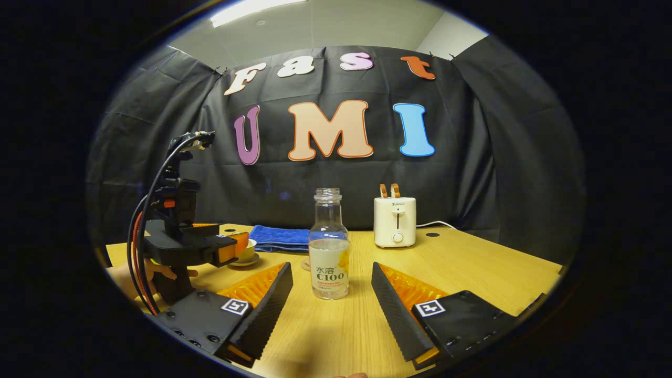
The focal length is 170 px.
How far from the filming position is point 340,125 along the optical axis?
0.677 meters

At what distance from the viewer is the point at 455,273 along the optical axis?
246 millimetres

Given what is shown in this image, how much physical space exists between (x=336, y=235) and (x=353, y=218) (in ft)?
1.663

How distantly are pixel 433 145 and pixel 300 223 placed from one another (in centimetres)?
73.6

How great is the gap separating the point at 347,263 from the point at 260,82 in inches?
44.93

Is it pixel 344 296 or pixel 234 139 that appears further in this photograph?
pixel 234 139

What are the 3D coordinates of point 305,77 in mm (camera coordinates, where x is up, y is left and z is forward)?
(725, 179, 704)

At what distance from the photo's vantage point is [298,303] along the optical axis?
20.8cm

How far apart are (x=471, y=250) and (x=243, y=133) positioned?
1.117 meters

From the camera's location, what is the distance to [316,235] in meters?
0.225

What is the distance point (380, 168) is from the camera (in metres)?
0.673

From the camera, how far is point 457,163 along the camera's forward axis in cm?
61.0

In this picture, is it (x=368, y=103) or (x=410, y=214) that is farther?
(x=368, y=103)

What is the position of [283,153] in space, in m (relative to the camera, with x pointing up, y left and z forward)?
(0.205, 0.249, 0.719)

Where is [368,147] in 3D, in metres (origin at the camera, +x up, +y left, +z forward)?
(0.214, -0.128, 0.668)

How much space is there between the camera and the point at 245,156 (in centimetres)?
74.6

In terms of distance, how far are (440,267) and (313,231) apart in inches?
12.00

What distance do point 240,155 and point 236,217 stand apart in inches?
15.08

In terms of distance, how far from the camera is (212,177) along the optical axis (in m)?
0.798

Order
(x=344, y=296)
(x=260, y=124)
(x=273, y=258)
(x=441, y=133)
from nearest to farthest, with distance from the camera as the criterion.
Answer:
(x=344, y=296) < (x=273, y=258) < (x=441, y=133) < (x=260, y=124)

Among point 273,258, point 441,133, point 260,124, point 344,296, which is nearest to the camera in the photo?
point 344,296

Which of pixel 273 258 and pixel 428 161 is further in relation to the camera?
pixel 428 161

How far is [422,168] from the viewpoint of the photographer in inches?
25.36
